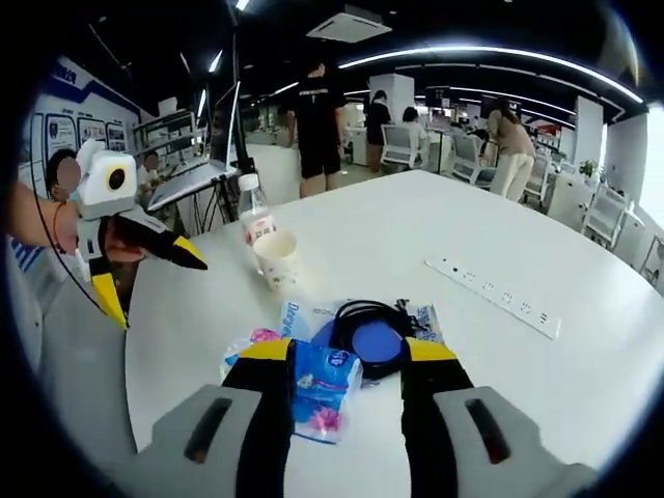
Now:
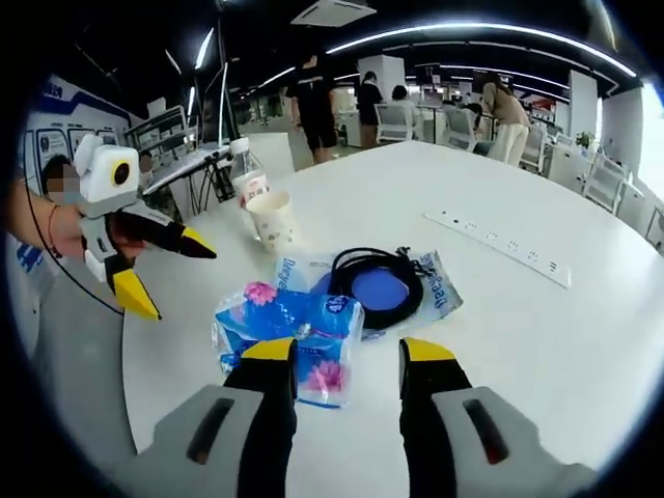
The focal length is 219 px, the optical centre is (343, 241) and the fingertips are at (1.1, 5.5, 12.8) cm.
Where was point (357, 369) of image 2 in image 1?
[355, 416]
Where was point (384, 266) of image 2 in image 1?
[383, 318]
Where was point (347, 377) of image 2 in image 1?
[345, 422]
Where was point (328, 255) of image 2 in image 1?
[331, 303]
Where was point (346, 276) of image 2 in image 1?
[347, 328]
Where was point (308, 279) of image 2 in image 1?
[311, 326]
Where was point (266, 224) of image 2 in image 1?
[272, 268]
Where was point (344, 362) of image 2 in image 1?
[343, 412]
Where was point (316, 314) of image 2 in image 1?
[319, 366]
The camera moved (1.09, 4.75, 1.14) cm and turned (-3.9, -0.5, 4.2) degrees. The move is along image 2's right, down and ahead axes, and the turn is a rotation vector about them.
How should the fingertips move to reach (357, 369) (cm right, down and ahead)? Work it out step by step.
Match in image 1: (355, 416)
Lens distortion: too large to triangulate
Estimated depth ≈ 17.6 cm
Right of the camera ≈ 1.3 cm
Down from the camera ≈ 11.7 cm
From the fingertips = (right, down, depth) − fingertips = (1.3, 11.7, 17.6) − (1.1, 5.5, 12.8) = (0.2, 6.2, 4.8) cm
If I closed now, would that point be between the fingertips? no
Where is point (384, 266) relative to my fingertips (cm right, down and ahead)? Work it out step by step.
Match in image 1: (383, 318)
Lens distortion: too large to triangulate
Estimated depth ≈ 26.3 cm
Right of the camera = (x − centre x) × depth ÷ focal length = (384 − 343) × 26.3 ÷ 219 = 4.9 cm
Down from the camera = (y − centre y) × depth ÷ focal length = (266 − 241) × 26.3 ÷ 219 = 3.0 cm
From the fingertips = (right, down, depth) − fingertips = (4.9, 3.0, 26.3) − (1.1, 5.5, 12.8) = (3.8, -2.5, 13.5) cm
If I closed now, would that point be between the fingertips? no
